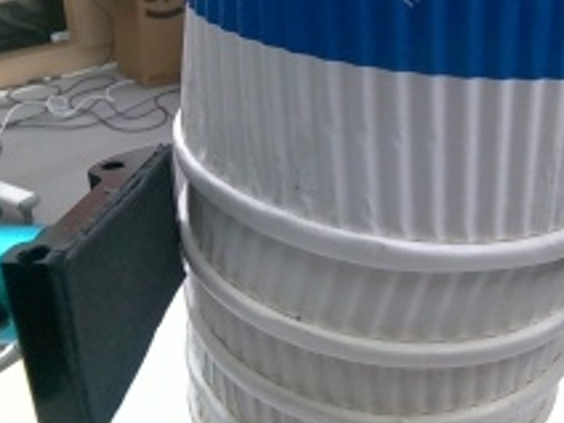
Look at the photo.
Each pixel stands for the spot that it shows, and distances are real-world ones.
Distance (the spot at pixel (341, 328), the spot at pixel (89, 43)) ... 2.82 m.
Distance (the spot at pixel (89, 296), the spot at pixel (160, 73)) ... 2.58 m.
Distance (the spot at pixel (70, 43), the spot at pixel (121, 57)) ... 0.22 m.
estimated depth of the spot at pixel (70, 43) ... 2.59 m.
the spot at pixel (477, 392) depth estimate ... 0.07 m.
